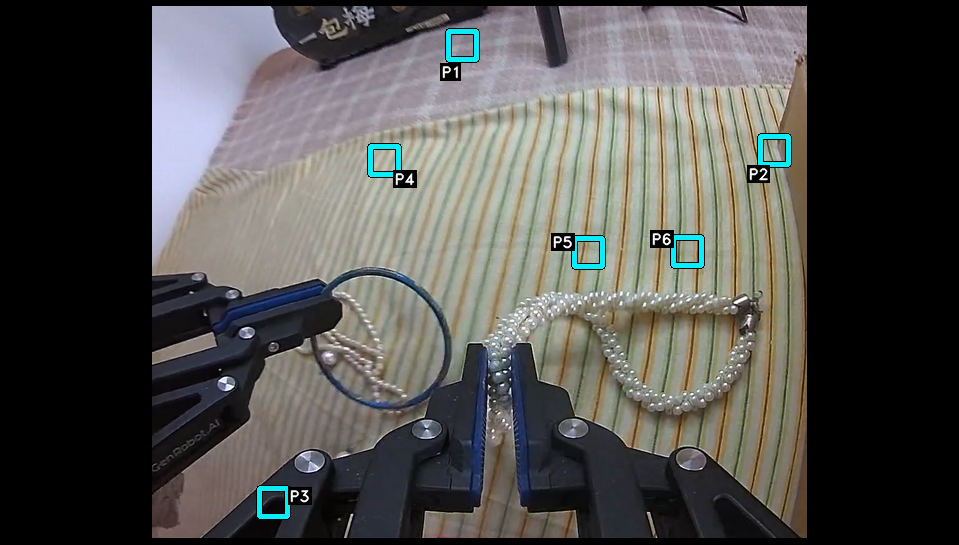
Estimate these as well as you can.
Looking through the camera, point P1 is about 11.6 in away.
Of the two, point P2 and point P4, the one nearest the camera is point P2.
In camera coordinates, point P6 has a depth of 6.2 in.
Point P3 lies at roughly 2.0 in from the camera.
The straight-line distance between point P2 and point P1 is 10.4 in.
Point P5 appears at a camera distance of 7.0 in.
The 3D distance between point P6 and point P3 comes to 7.0 in.
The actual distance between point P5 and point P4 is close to 6.5 in.
